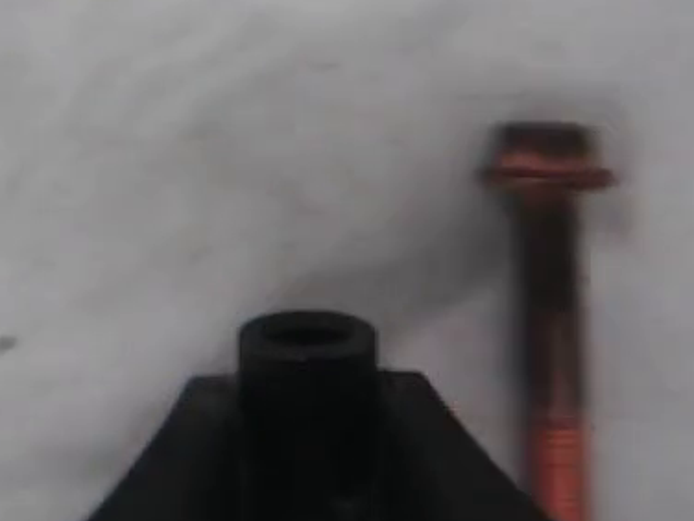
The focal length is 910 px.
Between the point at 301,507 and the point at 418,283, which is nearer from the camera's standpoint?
the point at 301,507

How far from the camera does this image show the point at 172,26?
0.457 feet

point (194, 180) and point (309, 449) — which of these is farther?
point (194, 180)

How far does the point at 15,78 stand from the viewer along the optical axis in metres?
0.135

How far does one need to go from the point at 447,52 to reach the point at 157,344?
6.7 centimetres

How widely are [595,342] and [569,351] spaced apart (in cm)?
1.3

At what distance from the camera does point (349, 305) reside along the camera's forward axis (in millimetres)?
152

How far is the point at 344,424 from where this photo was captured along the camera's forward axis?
10.8cm

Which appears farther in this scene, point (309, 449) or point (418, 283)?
point (418, 283)

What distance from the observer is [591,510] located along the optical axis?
6.58 inches

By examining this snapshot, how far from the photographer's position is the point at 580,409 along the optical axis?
15.5 centimetres

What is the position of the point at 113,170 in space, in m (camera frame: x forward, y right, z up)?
(0.140, -0.037, 0.014)

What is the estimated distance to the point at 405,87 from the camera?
0.150m

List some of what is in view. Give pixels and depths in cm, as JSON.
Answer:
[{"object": "bolt", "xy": [552, 316], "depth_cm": 15.1}, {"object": "black sleeve", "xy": [309, 470], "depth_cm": 10.8}]

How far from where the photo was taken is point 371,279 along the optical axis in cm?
15.3

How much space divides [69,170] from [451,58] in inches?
2.55

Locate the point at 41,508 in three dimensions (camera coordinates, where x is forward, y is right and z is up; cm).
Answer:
(14.5, -4.8, -3.9)
